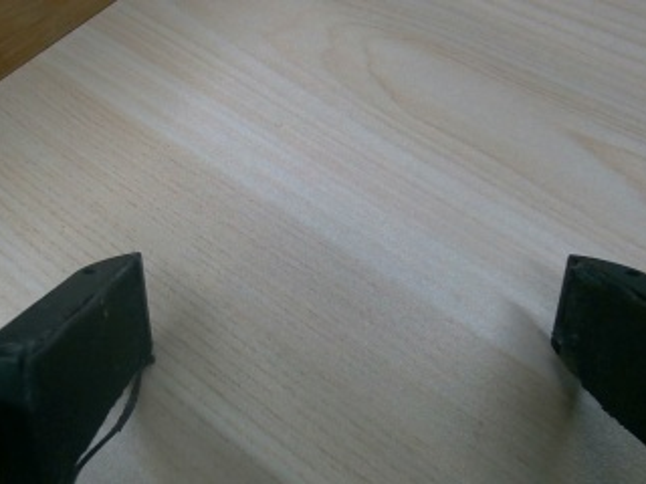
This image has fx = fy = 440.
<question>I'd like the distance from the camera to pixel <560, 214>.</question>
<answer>Pixel <560, 214> sits about 11.8cm away.</answer>
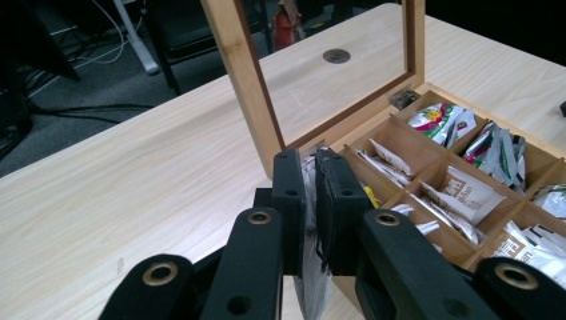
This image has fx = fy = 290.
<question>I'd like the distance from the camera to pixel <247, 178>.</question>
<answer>Pixel <247, 178> sits about 36.4cm away.</answer>
